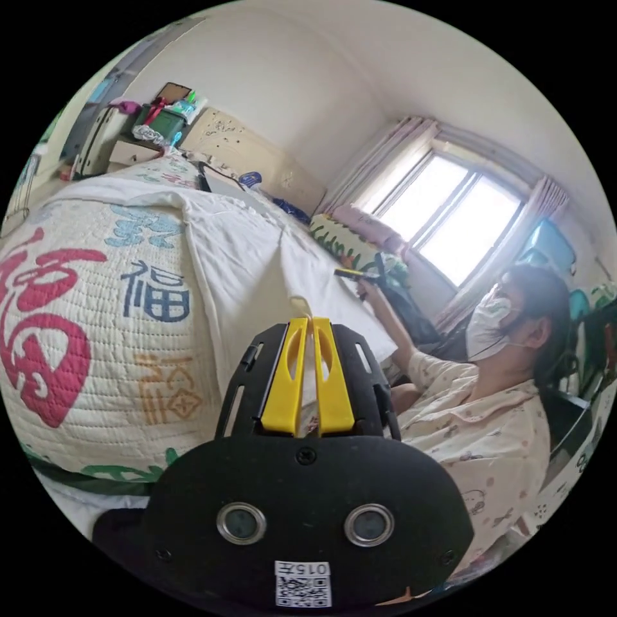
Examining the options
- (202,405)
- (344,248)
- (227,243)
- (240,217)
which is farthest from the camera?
(344,248)

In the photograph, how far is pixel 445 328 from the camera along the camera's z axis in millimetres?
1522

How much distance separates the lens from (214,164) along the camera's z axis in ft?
5.170

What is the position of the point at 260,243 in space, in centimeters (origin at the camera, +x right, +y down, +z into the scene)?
(-17.1, -23.7, 55.3)

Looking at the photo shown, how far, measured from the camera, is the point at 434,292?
184.1 cm

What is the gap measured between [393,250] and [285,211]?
1.717 m

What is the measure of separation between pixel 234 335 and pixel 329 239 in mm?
1882

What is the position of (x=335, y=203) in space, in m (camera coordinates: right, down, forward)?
(0.404, -1.915, 2.737)

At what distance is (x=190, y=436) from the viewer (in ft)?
0.566

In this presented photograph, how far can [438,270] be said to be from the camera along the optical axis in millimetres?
1853

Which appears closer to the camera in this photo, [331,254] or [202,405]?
[202,405]

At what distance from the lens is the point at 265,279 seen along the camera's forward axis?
409 millimetres

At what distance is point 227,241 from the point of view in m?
0.423

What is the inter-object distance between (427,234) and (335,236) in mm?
1487

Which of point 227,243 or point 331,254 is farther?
point 331,254

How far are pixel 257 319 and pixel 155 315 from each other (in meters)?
0.158

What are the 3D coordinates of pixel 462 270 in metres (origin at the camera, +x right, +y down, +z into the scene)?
(1.969, -0.578, 1.832)

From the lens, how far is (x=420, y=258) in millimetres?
2008

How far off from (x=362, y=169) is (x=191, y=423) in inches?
142.31

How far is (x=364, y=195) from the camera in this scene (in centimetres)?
234.3

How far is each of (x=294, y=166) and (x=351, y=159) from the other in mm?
1199

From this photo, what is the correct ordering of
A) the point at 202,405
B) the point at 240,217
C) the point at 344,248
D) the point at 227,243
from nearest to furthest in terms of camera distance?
the point at 202,405, the point at 227,243, the point at 240,217, the point at 344,248

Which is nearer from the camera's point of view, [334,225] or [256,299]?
[256,299]
